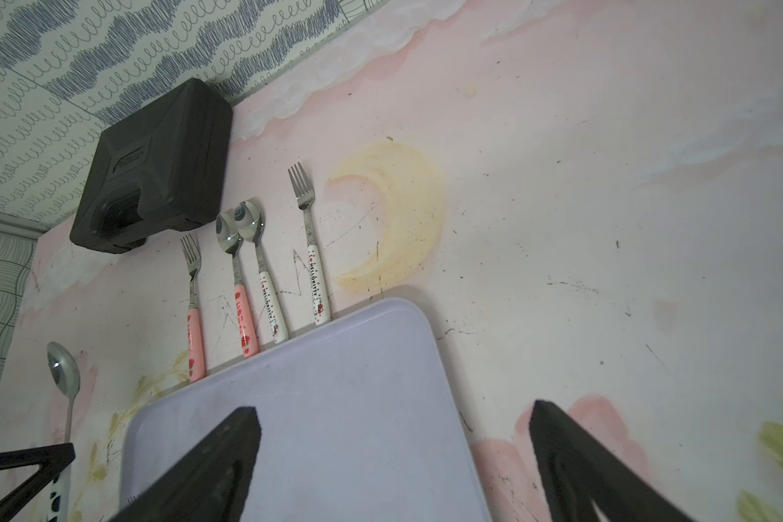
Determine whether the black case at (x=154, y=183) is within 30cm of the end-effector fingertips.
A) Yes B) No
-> B
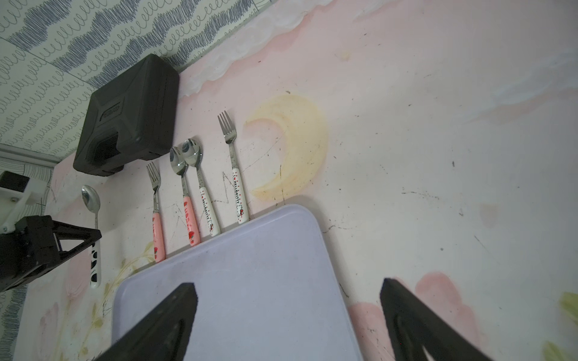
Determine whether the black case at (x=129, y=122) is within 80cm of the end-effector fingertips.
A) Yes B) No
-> A
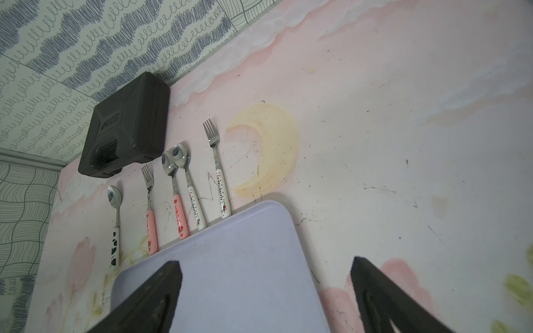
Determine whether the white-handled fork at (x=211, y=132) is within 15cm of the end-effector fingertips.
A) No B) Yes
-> A
